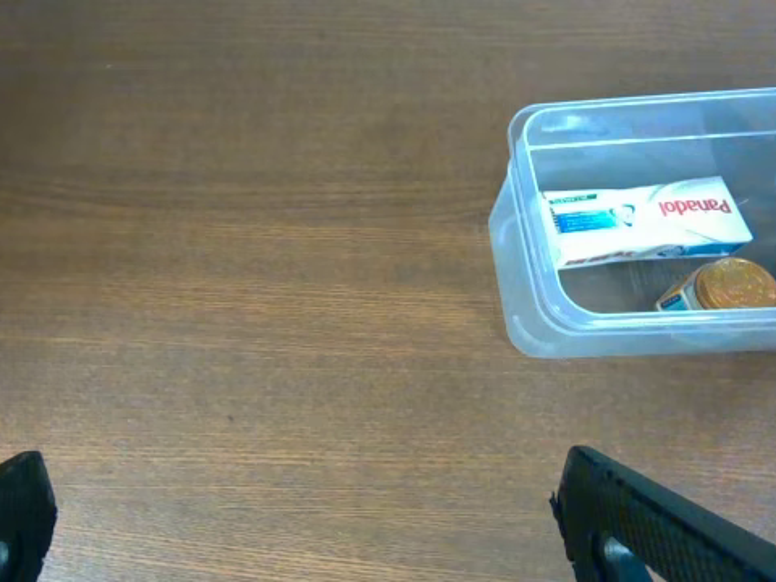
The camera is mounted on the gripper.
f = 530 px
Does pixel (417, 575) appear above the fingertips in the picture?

no

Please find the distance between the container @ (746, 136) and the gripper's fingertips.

370 millimeters

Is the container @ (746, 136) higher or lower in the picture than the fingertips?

higher

